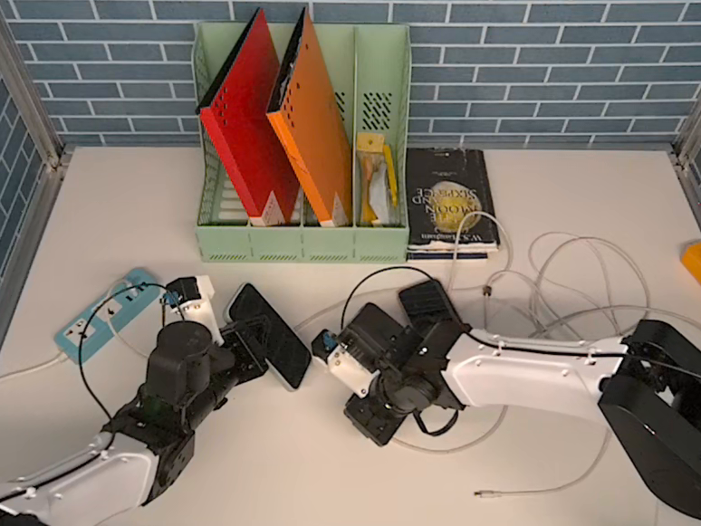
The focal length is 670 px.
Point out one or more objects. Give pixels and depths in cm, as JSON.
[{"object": "green plastic file organizer", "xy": [367, 68], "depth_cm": 109.0}, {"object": "red folder", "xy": [234, 109], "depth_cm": 88.5}, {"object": "orange folder", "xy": [303, 113], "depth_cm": 96.1}, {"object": "yellow small booklet", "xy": [379, 172], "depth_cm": 114.1}]
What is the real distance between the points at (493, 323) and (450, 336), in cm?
34.4
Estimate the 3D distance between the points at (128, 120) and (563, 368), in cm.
93.9
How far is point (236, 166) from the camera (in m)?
0.925
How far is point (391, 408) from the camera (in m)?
0.773
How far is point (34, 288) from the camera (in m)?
1.051
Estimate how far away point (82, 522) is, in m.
0.535
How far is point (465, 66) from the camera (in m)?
1.134
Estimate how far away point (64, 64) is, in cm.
113.4
